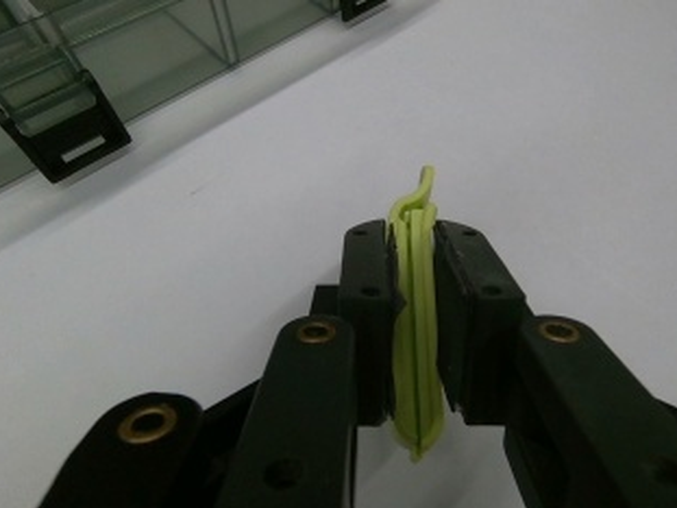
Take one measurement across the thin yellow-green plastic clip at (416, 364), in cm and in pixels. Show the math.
Real size ~ 5.9 cm
Endpoints: (413, 193), (419, 459)
Size in the image = sqrt((419 - 413)**2 + (459 - 193)**2) = 266 px
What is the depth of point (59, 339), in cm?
12.0
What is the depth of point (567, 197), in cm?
14.7
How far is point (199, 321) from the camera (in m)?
0.124
